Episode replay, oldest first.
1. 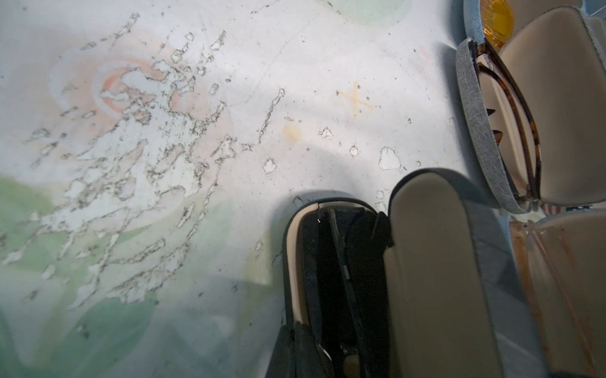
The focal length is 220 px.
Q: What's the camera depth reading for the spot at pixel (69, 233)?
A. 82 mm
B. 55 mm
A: A. 82 mm
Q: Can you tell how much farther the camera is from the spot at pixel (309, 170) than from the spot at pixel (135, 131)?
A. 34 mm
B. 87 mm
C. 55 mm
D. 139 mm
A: A. 34 mm
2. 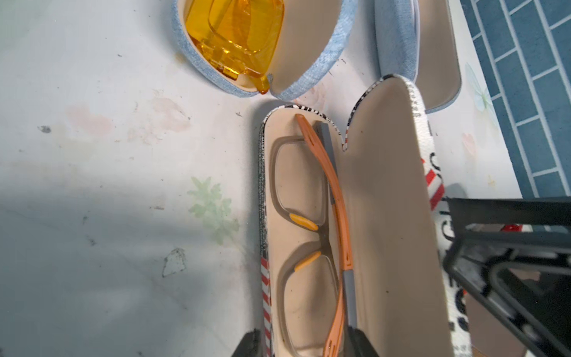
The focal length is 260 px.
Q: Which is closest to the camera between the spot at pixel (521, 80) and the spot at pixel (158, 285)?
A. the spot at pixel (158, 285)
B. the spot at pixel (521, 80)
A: A. the spot at pixel (158, 285)
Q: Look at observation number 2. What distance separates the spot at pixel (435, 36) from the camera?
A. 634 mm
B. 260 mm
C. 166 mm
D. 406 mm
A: B. 260 mm
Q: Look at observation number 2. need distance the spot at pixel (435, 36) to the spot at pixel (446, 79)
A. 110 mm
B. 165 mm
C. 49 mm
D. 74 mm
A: C. 49 mm
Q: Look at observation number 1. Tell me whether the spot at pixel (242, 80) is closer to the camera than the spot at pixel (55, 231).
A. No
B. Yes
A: A. No
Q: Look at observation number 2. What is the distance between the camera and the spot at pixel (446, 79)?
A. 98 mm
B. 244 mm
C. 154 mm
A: B. 244 mm
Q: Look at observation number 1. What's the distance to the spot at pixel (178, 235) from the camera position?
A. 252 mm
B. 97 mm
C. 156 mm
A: B. 97 mm
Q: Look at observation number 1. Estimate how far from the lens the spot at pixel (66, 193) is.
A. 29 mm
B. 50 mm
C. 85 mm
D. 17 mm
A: C. 85 mm
